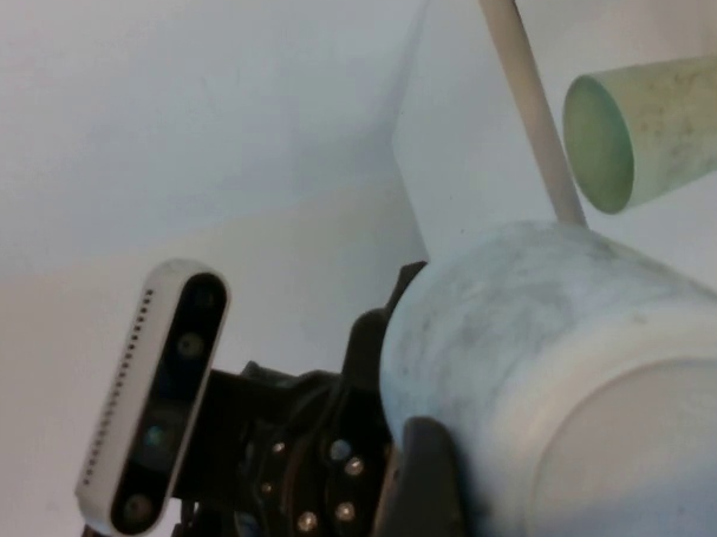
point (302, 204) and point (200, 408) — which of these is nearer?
point (200, 408)

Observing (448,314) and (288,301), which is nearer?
(448,314)

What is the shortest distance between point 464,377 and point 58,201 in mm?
790

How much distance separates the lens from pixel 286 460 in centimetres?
20.8

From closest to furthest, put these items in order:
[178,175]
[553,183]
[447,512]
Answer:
[447,512] < [553,183] < [178,175]

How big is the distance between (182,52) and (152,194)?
0.883 ft

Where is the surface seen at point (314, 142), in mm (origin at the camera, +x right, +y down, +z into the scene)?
(-54, -157, 892)

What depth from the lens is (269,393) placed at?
22.7 centimetres

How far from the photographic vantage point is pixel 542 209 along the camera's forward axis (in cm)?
57.6

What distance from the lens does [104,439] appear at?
21.0 cm

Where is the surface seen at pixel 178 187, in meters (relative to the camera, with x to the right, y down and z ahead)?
(-0.220, -0.100, 0.882)

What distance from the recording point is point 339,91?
80.0 centimetres

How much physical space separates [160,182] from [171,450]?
2.244ft

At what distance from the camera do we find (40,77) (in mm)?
615

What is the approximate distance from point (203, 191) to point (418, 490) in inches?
33.79

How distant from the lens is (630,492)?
102 mm

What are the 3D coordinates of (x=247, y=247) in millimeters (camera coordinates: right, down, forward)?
(-160, -31, 1028)

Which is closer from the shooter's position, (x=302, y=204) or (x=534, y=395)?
(x=534, y=395)

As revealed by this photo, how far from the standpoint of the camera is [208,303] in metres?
0.22

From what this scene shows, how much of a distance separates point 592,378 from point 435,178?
0.73 meters

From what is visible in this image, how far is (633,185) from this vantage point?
0.32 metres

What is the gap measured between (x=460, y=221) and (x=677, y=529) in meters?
0.69

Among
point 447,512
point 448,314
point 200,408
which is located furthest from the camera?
point 200,408
